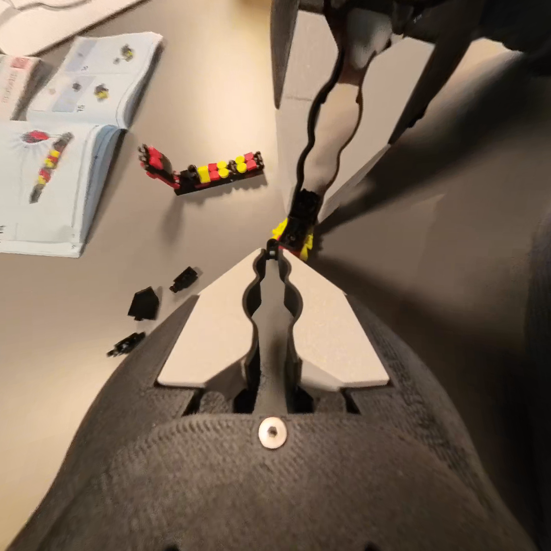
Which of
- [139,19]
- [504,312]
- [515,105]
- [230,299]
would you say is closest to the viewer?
[230,299]

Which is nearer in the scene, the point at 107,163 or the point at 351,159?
the point at 351,159

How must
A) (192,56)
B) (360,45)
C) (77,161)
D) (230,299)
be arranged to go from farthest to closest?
1. (192,56)
2. (77,161)
3. (360,45)
4. (230,299)

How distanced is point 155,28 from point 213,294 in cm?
36.2

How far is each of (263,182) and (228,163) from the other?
0.03 metres

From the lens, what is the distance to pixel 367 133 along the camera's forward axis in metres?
0.13

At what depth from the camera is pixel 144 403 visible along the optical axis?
59 mm

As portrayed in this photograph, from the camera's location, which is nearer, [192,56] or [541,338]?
[541,338]

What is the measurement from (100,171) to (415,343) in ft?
0.93

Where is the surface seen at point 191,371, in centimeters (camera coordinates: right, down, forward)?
(-2.4, 2.8, 6.7)

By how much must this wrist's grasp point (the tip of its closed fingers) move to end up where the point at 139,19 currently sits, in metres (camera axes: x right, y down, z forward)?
(-0.164, -0.291, 0.125)

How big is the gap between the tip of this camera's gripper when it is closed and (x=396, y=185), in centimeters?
12.4

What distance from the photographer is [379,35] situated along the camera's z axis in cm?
12.4

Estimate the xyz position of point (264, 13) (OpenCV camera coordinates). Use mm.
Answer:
(-13, -304, 269)

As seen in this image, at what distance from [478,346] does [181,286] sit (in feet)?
0.68

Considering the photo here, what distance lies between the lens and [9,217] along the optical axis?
19.1 centimetres

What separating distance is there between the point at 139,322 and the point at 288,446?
0.16m

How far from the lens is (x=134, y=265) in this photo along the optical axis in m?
0.18

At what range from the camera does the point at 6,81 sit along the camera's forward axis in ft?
0.78

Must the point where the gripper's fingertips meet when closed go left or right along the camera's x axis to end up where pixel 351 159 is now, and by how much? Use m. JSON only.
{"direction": "right", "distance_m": 0.045}

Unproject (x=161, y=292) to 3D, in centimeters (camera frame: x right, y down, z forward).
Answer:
(-8.5, 1.3, 17.4)

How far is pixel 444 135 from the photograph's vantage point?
8.08 inches

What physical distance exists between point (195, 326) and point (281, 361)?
0.298 feet

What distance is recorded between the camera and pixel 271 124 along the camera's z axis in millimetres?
219

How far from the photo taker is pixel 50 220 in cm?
18.7

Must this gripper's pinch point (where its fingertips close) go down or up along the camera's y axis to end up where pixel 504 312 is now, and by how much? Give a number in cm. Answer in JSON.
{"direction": "down", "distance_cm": 4.0}

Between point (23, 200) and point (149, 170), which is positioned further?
point (23, 200)
